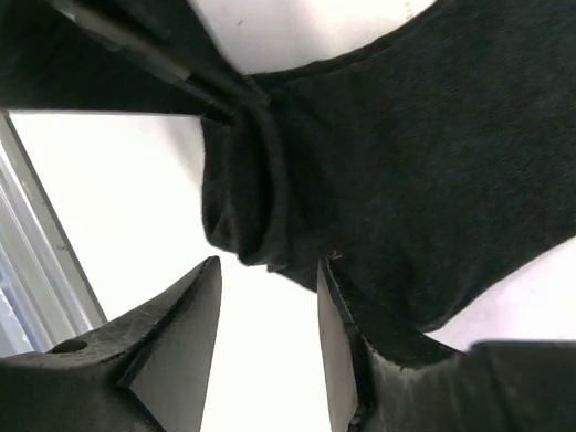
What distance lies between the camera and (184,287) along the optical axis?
0.113m

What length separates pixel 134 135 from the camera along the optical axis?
0.208 meters

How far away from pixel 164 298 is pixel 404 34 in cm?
11.3

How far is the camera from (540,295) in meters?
0.158

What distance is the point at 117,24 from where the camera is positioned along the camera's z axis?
9.0 cm

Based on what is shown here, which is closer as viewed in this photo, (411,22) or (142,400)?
(142,400)

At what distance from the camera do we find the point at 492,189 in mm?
146

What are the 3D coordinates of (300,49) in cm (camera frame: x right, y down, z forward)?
(0.5, -6.3, 16.3)

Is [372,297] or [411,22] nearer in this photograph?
[411,22]

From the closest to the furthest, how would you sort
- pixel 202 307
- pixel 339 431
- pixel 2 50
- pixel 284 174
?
1. pixel 2 50
2. pixel 339 431
3. pixel 202 307
4. pixel 284 174

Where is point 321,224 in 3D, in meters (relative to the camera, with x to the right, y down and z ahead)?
(0.013, 0.003, 0.174)

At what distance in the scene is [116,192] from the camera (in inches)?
8.89

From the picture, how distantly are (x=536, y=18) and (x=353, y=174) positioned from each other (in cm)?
7.5

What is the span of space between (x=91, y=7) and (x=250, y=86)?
73 mm

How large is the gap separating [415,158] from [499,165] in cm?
2.7

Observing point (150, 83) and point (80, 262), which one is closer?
point (150, 83)

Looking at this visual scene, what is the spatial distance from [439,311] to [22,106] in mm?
149

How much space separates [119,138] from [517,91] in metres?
0.173

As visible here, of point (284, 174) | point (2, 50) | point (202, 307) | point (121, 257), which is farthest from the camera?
point (121, 257)

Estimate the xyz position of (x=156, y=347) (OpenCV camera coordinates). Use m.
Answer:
(-0.024, 0.024, 0.079)

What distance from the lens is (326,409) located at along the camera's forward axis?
0.217m

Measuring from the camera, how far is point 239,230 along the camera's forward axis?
16.5 centimetres

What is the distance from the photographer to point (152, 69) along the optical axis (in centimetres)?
10.6
